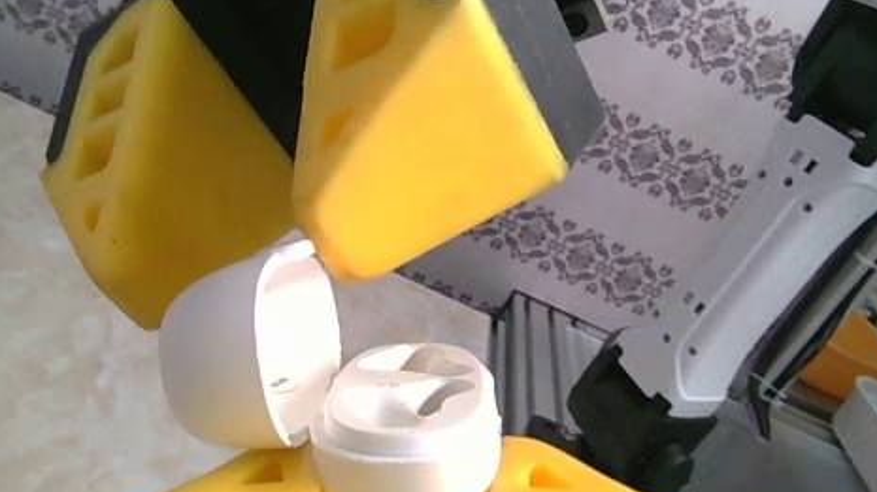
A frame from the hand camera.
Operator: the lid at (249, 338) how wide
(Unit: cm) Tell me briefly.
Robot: Edge to edge, the lid at (249, 338) spans 2.0 cm.
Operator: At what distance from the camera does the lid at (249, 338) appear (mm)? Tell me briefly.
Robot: The lid at (249, 338) is at a depth of 75 mm.
